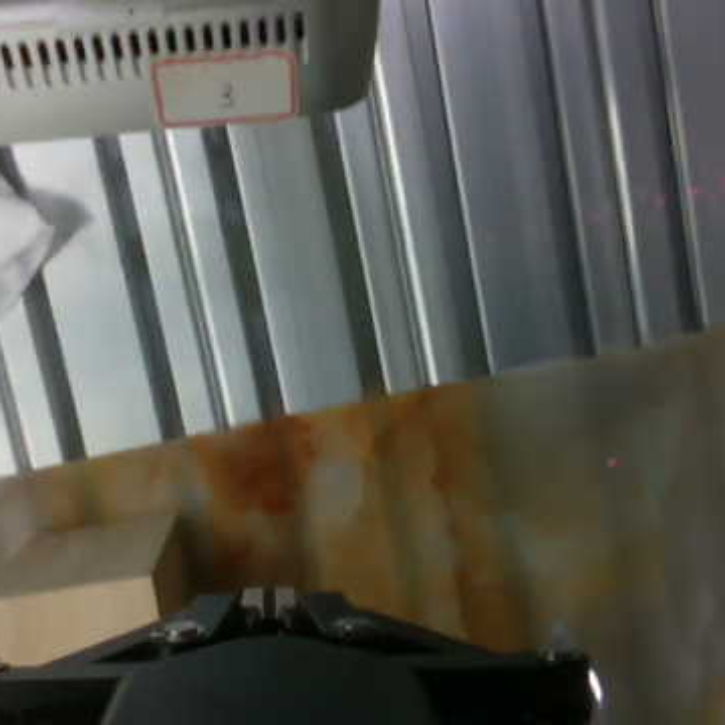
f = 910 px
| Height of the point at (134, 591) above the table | 6.2 cm. |
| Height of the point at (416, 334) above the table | 0.0 cm. |
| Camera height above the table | 34.3 cm. |
